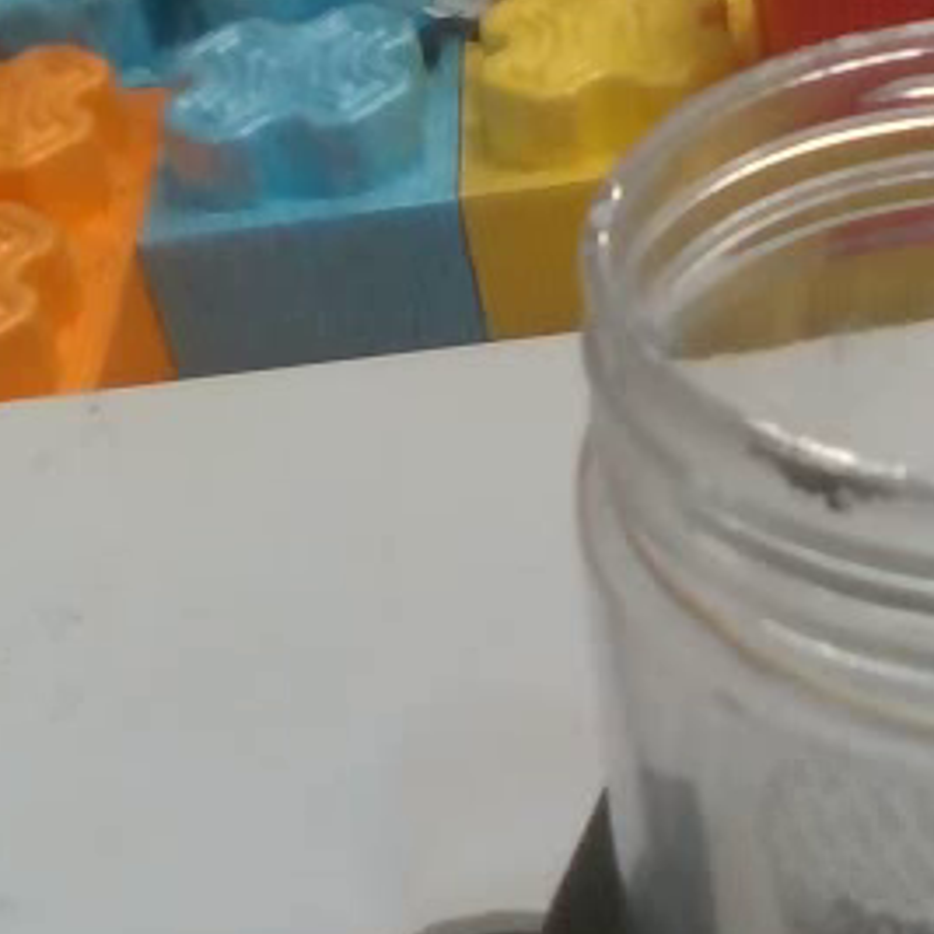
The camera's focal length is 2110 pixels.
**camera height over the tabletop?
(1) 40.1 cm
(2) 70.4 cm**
1

